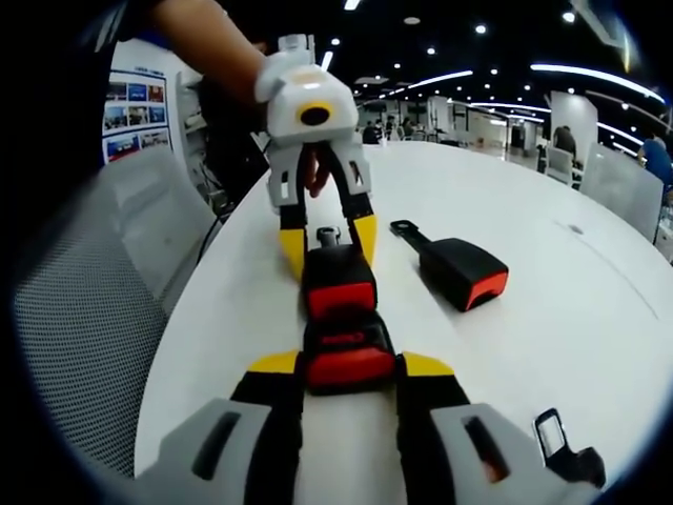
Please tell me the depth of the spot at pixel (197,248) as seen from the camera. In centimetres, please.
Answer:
26.6 cm
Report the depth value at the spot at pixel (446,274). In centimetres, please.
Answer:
15.6 cm
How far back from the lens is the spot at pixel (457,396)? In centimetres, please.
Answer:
6.3 cm
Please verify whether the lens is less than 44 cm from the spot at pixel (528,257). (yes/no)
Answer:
yes
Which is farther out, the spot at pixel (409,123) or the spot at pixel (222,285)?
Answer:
the spot at pixel (409,123)
